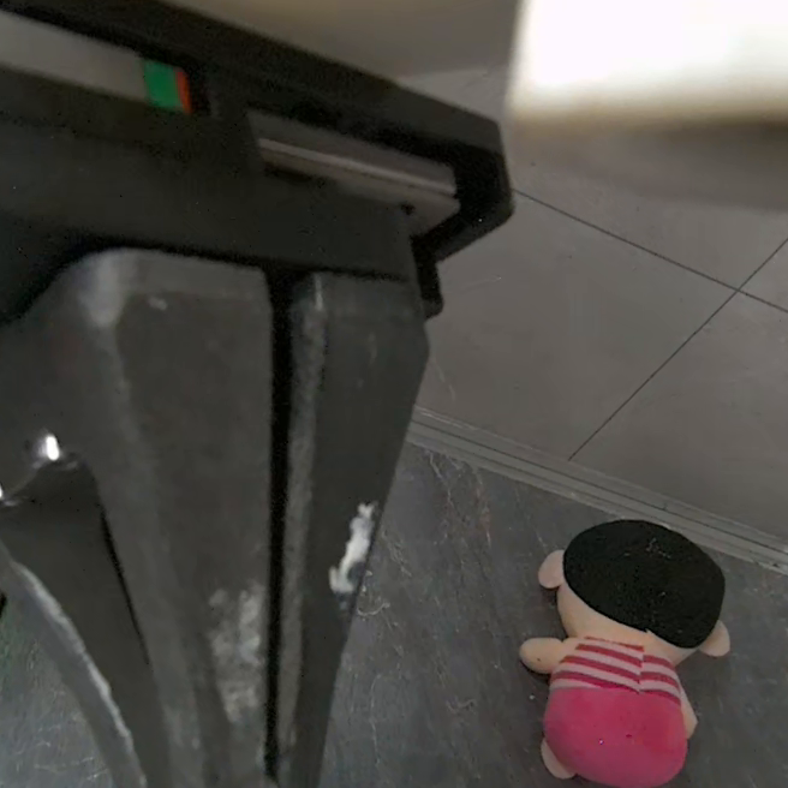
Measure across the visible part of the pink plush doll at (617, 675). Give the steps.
Actual size ≈ 17.3 cm
Opposite edges: (591, 780), (655, 524)
Apparent size = √((655 - 591)² + (780 - 524)²) = 264 px
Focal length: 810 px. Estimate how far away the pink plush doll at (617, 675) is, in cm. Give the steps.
Distance = focal length × actual size / apparent size = 810 × 17.3 / 264 = 53.1 cm
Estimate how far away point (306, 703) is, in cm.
10.3
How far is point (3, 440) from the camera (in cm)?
10.9
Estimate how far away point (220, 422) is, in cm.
9.1
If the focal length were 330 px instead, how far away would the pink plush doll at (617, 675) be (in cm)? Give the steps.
Distance = focal length × actual size / apparent size = 330 × 17.3 / 264 = 21.6 cm
